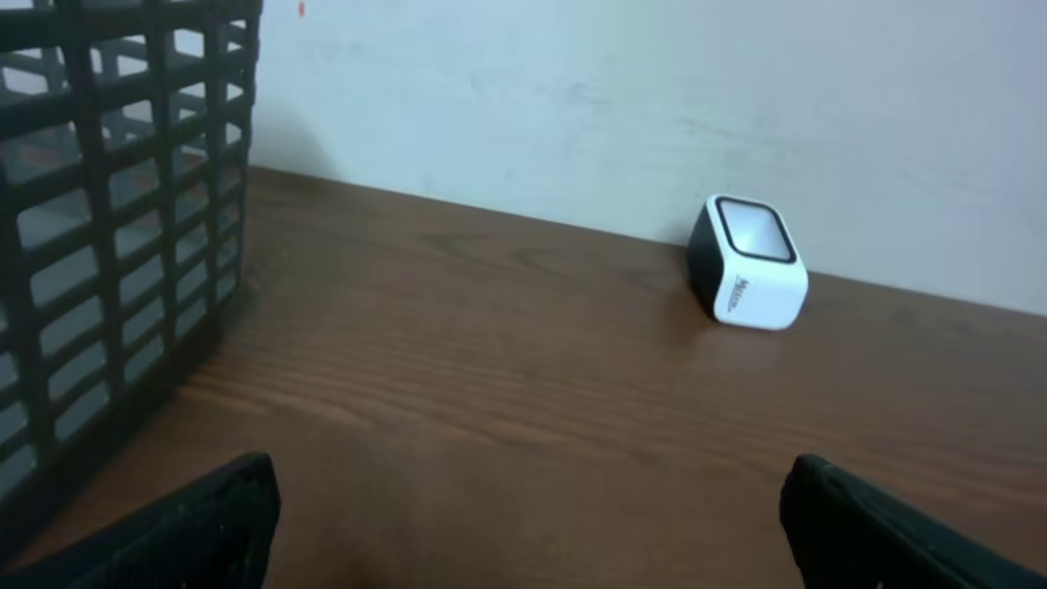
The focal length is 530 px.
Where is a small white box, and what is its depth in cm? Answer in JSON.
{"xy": [746, 269], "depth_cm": 48.4}
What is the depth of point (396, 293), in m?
0.44
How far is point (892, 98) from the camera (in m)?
0.56
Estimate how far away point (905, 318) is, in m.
0.61
